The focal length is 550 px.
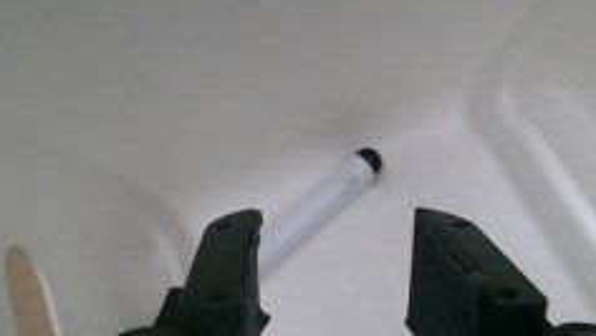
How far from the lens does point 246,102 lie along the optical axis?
0.685 feet

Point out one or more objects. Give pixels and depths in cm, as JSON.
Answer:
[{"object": "marker", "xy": [319, 208], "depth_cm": 23.8}, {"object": "bin", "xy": [566, 102], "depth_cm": 25.7}]

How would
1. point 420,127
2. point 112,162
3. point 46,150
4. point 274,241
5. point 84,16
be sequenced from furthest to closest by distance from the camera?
point 420,127 → point 274,241 → point 112,162 → point 46,150 → point 84,16

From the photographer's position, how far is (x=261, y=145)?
23.4 centimetres

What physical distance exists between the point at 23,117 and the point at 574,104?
0.227 metres

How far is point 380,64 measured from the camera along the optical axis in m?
0.226

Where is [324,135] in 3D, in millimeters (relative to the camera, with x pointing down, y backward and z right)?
(-14, -249, 12)

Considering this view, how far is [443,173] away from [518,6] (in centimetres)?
7.7

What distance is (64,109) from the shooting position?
173 mm

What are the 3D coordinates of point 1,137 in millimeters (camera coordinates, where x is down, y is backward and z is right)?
(-8, -155, -84)

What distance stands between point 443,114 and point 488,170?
0.034 meters

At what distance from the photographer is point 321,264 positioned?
23.7 cm

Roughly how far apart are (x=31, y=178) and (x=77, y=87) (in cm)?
3.1

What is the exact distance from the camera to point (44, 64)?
157mm

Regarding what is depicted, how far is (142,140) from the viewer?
202 mm

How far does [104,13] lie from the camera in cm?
15.5

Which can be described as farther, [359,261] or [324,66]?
[359,261]

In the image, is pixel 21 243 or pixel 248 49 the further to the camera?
pixel 248 49
